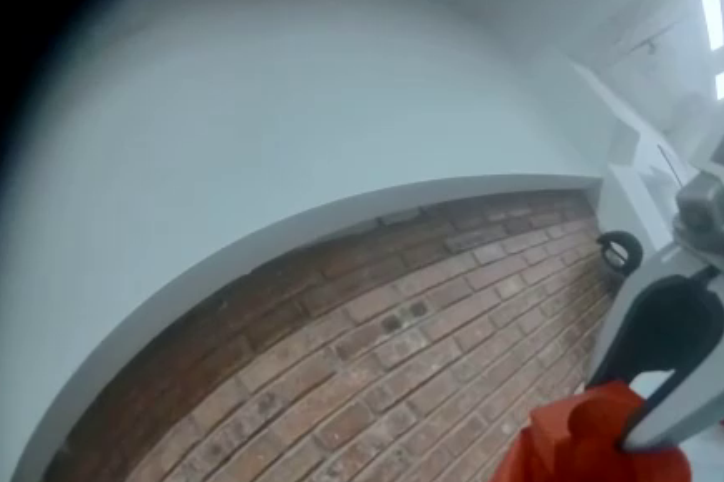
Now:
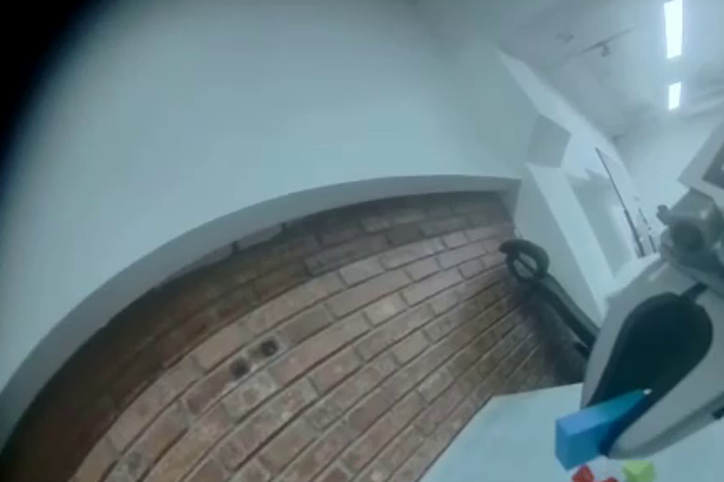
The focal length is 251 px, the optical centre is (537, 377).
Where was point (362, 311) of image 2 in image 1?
[493, 286]
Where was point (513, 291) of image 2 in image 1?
[604, 278]
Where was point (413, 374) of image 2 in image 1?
[534, 343]
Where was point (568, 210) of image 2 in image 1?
[645, 205]
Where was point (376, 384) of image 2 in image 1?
[507, 348]
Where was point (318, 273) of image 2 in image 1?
[456, 251]
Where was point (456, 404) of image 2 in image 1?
[567, 372]
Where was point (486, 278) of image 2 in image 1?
[583, 266]
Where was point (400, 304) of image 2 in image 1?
[521, 284]
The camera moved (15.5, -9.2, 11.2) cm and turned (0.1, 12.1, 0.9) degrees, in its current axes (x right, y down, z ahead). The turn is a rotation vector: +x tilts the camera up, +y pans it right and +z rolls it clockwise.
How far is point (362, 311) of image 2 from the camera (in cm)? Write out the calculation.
Same point in image 1: (493, 286)
Lens distortion: too large to triangulate
Depth ≈ 52.5 cm
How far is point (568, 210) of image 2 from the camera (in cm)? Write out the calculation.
Same point in image 1: (645, 205)
Lens distortion: too large to triangulate
Depth ≈ 109.7 cm
